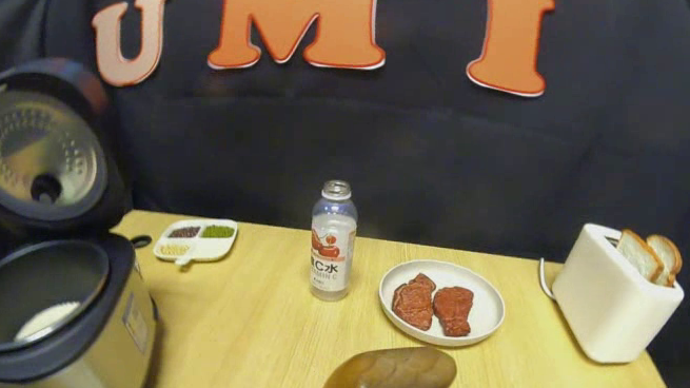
In this image, the depth of the small divided dish at pixel 198,240 is roughly 24.1 inches.
Seen from the camera, the small bottle at pixel 333,240 lies at a depth of 17.1 inches.
Between the surface at 573,41 and the surface at 585,160, the one lying at greater depth is the surface at 585,160.
The straight-line distance between the surface at 560,180 and the surface at 573,41 is 13.6 inches.
The distance from the camera to the surface at 278,166 exceeds that to the surface at 240,350 by 13.1 inches.
The range from the camera to the surface at 370,297 is 19.4 inches.
